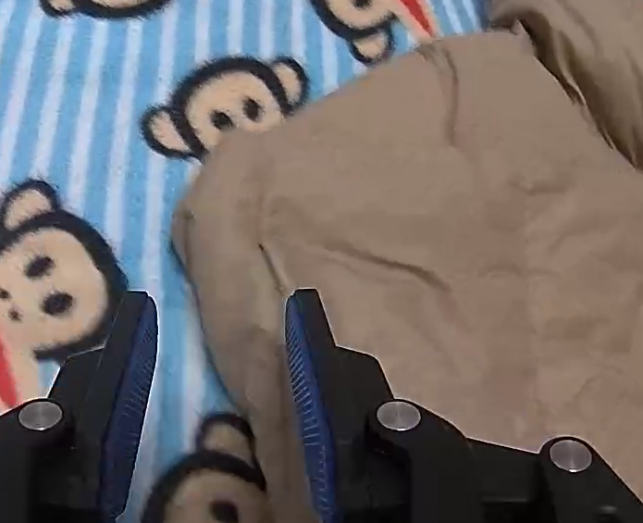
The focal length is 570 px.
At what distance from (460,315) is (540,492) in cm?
10.7

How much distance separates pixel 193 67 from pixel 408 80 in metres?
0.092

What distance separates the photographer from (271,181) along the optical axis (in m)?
0.175

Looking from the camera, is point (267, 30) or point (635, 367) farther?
point (267, 30)

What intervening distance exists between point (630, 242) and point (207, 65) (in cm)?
19.6

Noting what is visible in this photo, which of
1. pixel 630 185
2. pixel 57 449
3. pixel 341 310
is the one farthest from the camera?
pixel 630 185

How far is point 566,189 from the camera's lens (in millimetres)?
212

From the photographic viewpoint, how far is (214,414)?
192 mm

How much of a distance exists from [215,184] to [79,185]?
0.200 feet

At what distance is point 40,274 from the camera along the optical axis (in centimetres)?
18.3

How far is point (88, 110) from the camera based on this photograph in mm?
209

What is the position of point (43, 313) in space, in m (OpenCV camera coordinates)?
(-0.094, 0.020, 0.180)

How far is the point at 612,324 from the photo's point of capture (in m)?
0.203

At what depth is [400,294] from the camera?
0.573 ft

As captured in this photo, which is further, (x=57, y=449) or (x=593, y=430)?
(x=593, y=430)

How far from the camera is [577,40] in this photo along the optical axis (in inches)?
9.45

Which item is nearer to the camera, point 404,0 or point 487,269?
point 487,269

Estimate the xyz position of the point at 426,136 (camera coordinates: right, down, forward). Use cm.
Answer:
(4.2, -4.7, 21.8)

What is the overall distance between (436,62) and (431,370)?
12.8 centimetres

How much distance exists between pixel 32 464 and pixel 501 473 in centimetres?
6.6

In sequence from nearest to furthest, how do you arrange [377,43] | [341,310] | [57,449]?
[57,449], [341,310], [377,43]

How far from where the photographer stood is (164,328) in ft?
0.642

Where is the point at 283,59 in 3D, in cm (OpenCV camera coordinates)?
(-1.6, -9.1, 24.8)
